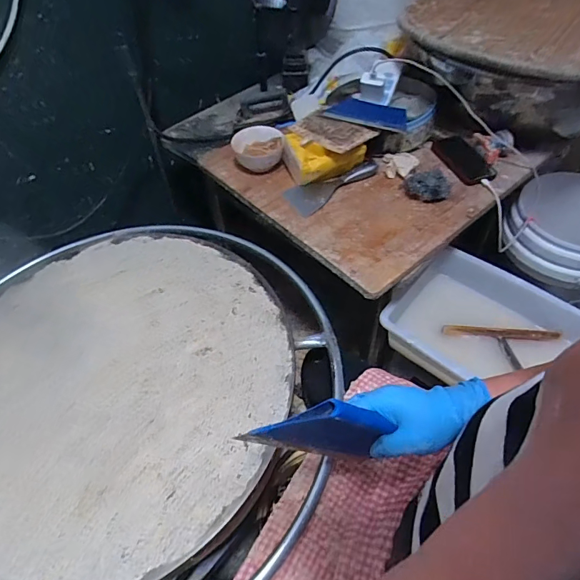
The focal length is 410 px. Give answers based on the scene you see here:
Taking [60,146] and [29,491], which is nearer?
[29,491]

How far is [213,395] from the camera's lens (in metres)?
0.584

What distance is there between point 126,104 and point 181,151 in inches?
7.78

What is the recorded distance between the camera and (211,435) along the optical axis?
1.803 ft

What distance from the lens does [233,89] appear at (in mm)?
1287

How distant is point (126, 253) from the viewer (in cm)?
77.5

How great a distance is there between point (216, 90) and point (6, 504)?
3.962 feet

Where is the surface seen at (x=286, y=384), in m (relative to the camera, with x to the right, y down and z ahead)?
(-0.005, 0.136, 0.590)

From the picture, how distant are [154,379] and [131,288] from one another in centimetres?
19.5

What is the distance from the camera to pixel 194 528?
18.92 inches

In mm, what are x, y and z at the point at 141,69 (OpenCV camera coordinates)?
(-396, -589, 1095)

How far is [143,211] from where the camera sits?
4.089ft

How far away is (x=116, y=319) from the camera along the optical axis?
67.9 cm

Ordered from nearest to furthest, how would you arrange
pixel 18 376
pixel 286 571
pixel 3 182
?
pixel 286 571
pixel 18 376
pixel 3 182

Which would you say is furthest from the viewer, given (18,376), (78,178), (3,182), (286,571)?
(78,178)

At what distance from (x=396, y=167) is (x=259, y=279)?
16.69 inches

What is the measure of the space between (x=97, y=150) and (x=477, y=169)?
3.138ft

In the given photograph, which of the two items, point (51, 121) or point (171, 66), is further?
point (171, 66)

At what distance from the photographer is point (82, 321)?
68.0 cm

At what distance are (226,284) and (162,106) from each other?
852mm

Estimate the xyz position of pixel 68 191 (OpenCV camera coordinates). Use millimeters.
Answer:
(-595, -265, 1098)

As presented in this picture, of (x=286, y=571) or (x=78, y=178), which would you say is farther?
(x=78, y=178)

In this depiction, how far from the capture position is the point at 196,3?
106.8 cm
